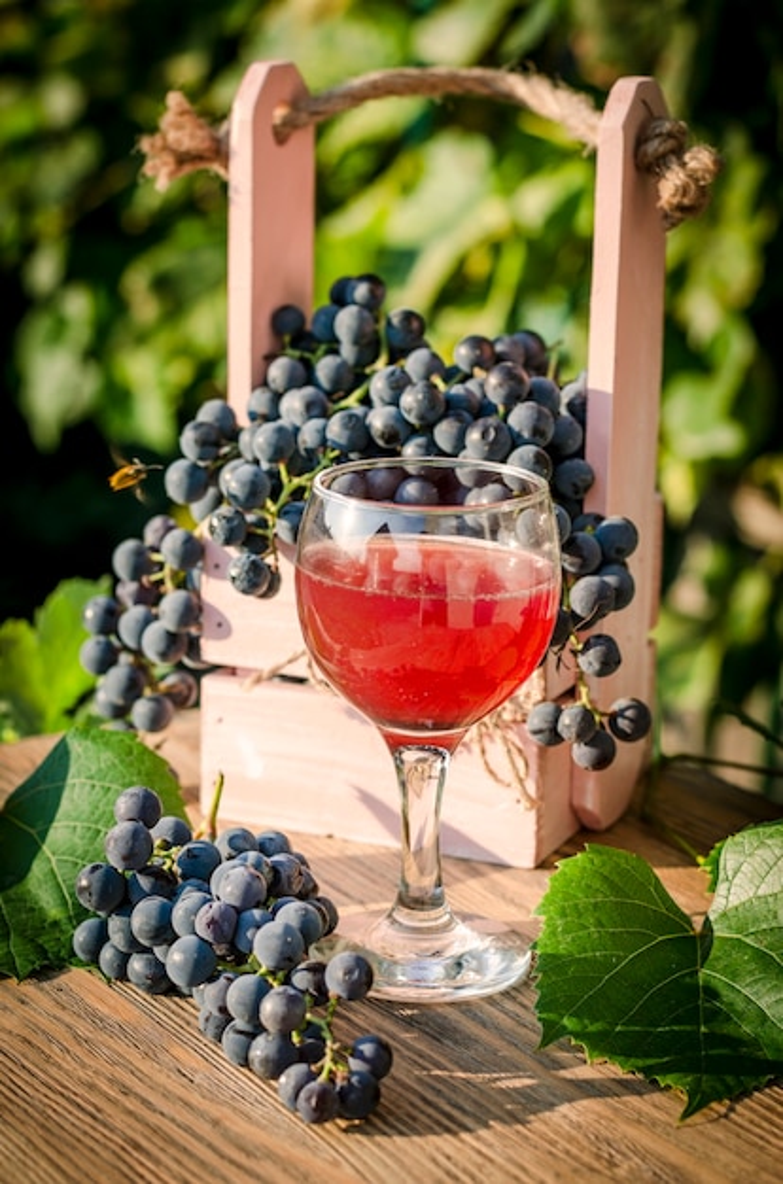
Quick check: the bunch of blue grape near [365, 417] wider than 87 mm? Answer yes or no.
Yes
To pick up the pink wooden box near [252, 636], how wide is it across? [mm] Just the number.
195
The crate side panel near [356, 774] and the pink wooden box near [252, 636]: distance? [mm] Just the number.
76
